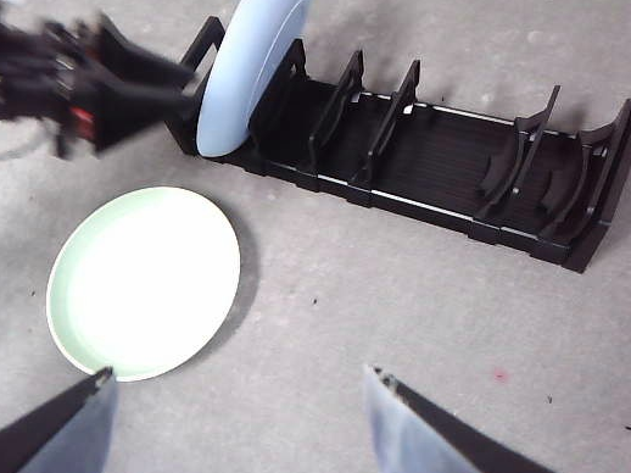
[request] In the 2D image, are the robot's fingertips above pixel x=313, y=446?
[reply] Yes.
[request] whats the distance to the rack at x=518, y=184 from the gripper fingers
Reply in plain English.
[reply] About 0.362 meters.
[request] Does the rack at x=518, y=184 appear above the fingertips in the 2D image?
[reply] Yes.
